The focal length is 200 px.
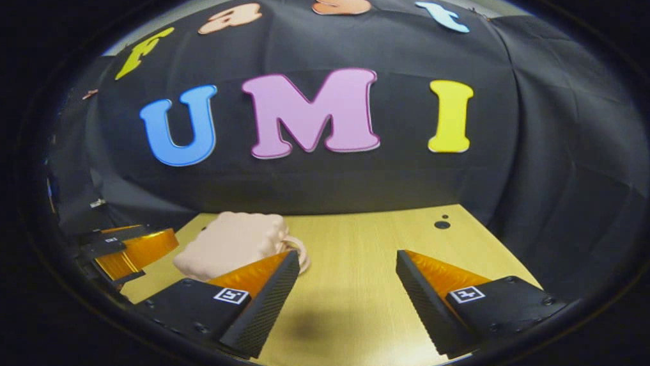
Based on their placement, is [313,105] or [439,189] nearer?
[313,105]

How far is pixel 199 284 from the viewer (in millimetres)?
70

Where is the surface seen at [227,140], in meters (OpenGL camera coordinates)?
(-0.307, 0.151, -0.529)

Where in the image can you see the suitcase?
(235, 244)

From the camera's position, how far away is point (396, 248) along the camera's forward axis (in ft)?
1.63

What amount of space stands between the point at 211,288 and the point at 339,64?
1.810 feet

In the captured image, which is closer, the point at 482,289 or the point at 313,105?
the point at 482,289

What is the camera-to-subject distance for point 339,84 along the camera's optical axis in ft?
1.46

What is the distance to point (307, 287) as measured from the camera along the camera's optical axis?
0.40 m

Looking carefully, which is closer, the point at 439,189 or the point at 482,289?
the point at 482,289

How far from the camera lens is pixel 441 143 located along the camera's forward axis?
51.7 centimetres

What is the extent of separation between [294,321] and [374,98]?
641 mm

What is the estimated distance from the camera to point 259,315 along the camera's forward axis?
0.213 ft

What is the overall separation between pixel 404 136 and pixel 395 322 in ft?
1.78

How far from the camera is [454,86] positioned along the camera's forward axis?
16.30 inches

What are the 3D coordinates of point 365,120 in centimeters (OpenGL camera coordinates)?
(10.7, 19.3, -49.2)

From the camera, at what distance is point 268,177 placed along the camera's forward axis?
0.60 meters

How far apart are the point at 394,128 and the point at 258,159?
0.41 m
